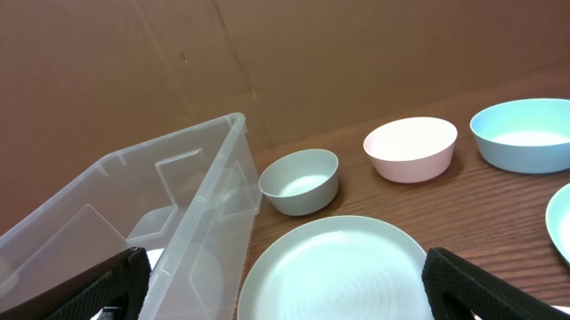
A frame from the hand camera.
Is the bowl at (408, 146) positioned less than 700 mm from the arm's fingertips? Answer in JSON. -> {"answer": true}
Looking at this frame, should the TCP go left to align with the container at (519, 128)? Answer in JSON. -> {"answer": false}
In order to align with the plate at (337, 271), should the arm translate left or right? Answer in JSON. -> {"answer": "right"}
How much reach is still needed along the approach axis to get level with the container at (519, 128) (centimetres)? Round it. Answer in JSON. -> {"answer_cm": 30}
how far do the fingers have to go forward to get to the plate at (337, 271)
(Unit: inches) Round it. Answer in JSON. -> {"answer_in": 6}
